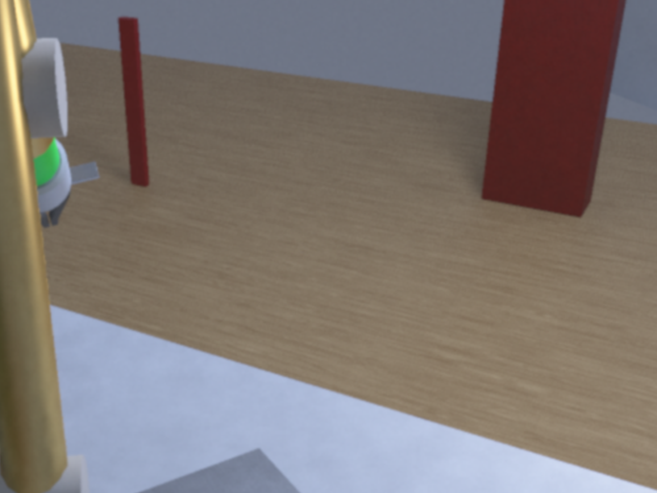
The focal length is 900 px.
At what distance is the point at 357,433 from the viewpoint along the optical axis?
40.22 inches

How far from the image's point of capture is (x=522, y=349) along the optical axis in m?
2.796

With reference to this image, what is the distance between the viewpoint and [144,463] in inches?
37.71

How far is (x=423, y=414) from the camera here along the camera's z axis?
8.124ft

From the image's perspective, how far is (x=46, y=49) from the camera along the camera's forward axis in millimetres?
630

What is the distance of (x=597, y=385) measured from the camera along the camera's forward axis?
2.635m

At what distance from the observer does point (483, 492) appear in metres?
0.940
